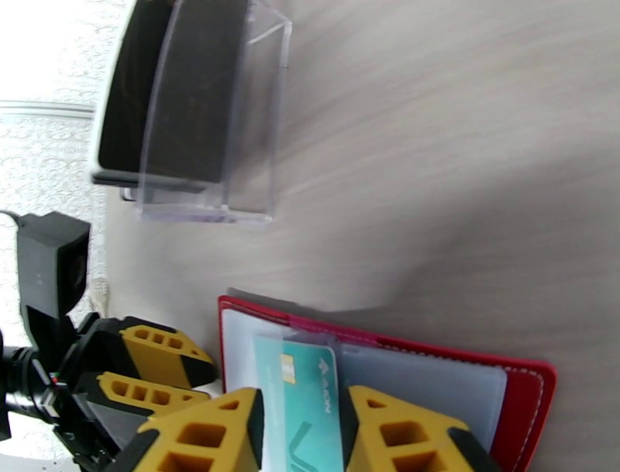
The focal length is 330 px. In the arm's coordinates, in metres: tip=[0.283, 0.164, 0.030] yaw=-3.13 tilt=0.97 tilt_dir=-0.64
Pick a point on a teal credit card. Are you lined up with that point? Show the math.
Teal credit card: at (297, 380)
Where the gripper would land if it went straight down: (359, 385)
Error right in the picture: about -0.020 m
Error up in the picture: about -0.001 m
Picture right, in the arm's axes = (cos(yaw), sin(yaw)) = (cos(-3.13), sin(-3.13)) = (-1.000, -0.012)
Picture up, in the arm's axes = (-sin(yaw), cos(yaw)) = (0.012, -1.000)
Move = error right * picture right + error up * picture up = -0.020 * (-1.000, -0.012) + (-0.001) * (0.012, -1.000) = (0.020, 0.001) m
New position = tip + move = (0.283, 0.164) + (0.020, 0.001) = (0.303, 0.165) m
Length of the move = sqrt(0.020^2 + 0.001^2) = 0.02002 m
Lined up (within 0.02 m)? 0.02002 >= 0.02, so no
